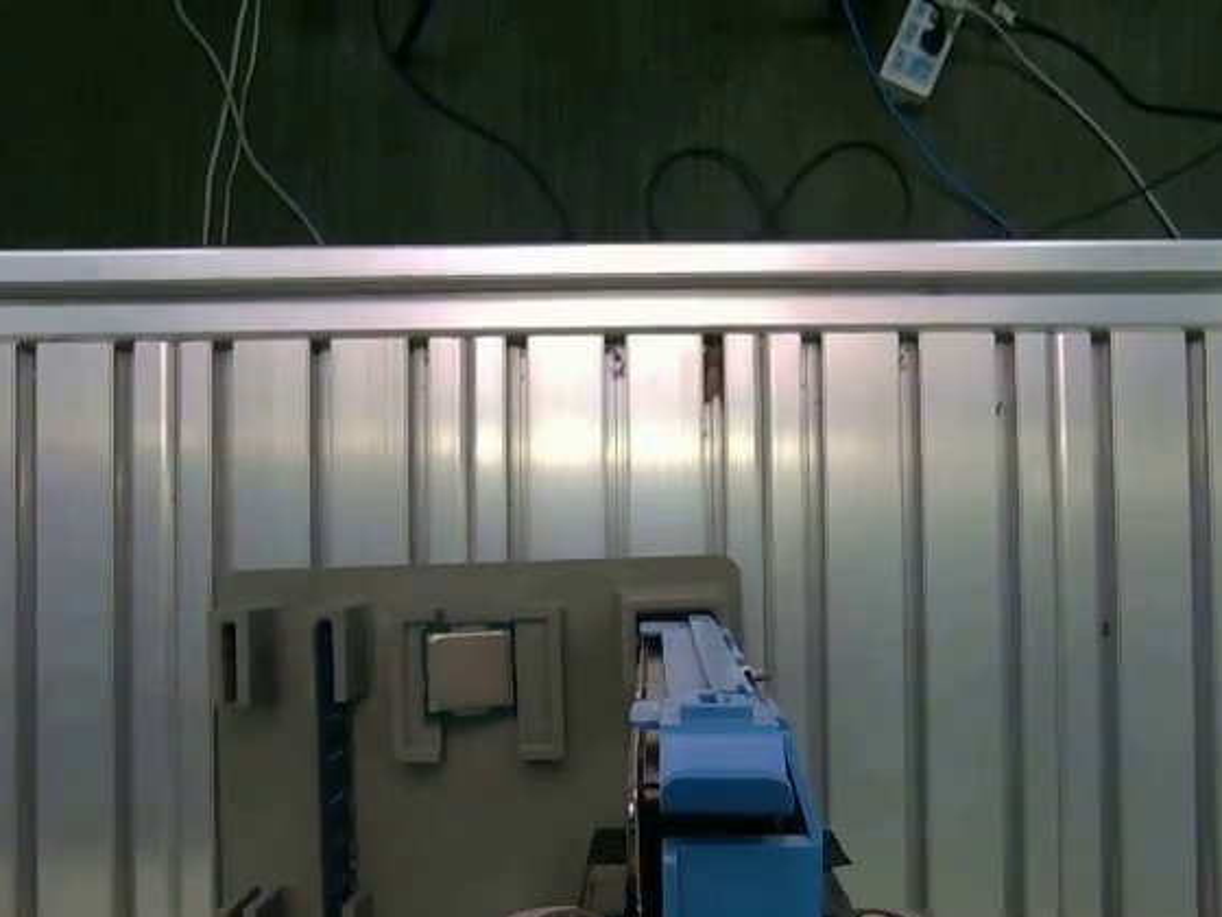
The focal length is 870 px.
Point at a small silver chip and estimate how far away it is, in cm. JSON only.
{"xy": [468, 667], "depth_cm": 33.1}
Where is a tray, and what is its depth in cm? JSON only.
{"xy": [286, 874], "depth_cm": 33.7}
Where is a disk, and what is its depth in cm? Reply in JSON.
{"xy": [723, 830], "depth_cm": 11.7}
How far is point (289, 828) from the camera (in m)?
0.338
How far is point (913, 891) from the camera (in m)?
0.350
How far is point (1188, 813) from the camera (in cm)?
35.1
